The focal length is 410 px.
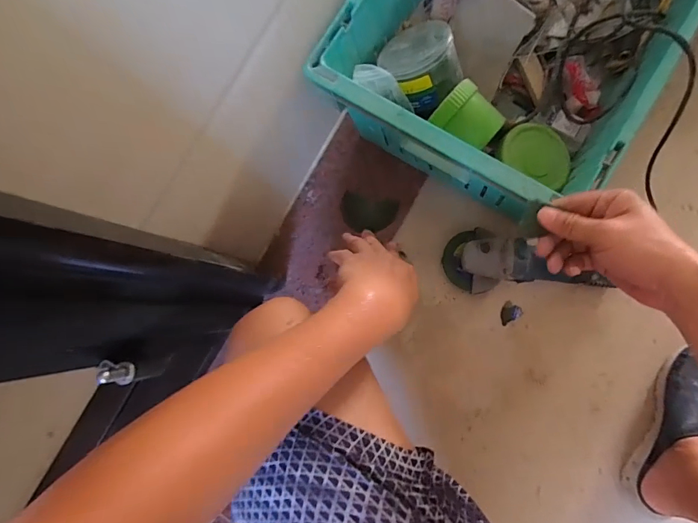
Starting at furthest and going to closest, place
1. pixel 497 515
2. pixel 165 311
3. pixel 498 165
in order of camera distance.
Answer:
pixel 497 515
pixel 165 311
pixel 498 165

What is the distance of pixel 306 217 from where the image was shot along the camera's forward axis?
30.88 inches

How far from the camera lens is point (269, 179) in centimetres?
67.4

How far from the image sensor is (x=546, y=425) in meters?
0.658

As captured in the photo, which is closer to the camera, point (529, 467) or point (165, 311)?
point (165, 311)

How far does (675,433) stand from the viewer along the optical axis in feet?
1.788

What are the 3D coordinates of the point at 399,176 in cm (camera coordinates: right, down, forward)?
(9.7, -15.9, 75.1)

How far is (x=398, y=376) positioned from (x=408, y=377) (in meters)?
0.019

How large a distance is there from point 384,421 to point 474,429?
328mm

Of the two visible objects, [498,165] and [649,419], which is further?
[649,419]

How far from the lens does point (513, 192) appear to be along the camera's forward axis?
0.485 metres

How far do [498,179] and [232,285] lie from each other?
0.410 m

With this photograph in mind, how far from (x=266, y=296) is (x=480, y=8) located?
0.588m

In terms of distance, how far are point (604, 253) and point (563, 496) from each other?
514mm

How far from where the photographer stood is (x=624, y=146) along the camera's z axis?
1.515 ft

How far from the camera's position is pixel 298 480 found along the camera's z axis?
368 mm

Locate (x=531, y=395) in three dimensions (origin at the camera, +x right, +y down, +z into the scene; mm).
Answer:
(317, 232, 669)

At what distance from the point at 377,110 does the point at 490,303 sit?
0.380 meters

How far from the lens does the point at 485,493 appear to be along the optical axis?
0.649m

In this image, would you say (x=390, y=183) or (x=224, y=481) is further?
(x=390, y=183)

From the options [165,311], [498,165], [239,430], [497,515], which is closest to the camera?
[239,430]

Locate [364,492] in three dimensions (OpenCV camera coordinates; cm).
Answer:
(1.6, 20.8, 36.5)

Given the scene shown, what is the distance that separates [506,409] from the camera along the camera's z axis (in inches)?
26.54
